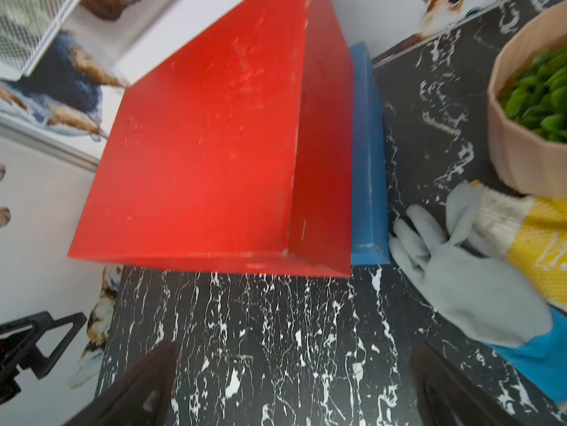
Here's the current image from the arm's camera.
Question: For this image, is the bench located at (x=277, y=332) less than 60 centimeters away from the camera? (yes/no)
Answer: Yes

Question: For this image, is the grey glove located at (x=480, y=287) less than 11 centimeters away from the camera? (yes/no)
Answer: No

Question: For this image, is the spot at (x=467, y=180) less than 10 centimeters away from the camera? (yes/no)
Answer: No

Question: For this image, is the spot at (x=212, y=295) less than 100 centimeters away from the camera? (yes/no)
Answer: Yes

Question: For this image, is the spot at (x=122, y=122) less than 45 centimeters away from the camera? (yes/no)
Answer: Yes

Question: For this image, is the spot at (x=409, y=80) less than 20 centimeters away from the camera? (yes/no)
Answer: No

